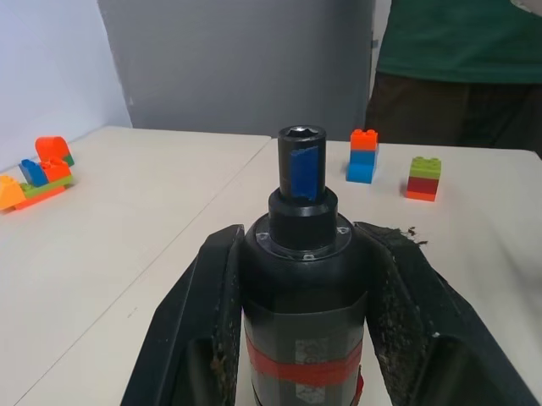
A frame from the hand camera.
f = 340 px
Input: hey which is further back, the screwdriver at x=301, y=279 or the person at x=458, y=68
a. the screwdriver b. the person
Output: b
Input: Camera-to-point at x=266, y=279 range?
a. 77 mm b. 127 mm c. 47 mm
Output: a
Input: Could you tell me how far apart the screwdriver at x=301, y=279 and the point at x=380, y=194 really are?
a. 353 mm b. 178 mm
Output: a
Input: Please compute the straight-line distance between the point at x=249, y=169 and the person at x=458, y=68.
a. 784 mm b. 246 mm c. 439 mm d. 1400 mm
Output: c
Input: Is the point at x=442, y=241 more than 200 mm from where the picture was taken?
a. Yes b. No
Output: a
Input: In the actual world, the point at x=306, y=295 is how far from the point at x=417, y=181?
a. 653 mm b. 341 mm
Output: b
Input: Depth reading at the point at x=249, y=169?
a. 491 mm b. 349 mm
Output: a
